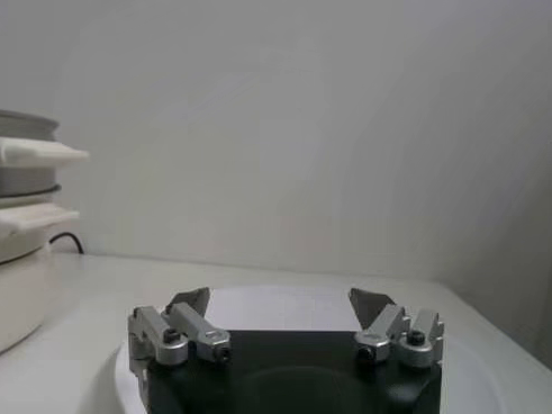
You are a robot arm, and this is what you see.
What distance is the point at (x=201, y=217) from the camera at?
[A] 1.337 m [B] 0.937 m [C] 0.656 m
[C] 0.656 m

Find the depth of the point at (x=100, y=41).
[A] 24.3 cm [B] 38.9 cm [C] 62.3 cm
[C] 62.3 cm

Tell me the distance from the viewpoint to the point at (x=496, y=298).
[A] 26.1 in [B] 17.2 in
[A] 26.1 in

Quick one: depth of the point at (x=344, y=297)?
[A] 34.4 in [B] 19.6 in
[B] 19.6 in

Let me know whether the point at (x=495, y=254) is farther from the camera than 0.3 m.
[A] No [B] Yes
[B] Yes

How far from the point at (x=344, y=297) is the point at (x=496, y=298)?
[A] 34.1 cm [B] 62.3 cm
[A] 34.1 cm

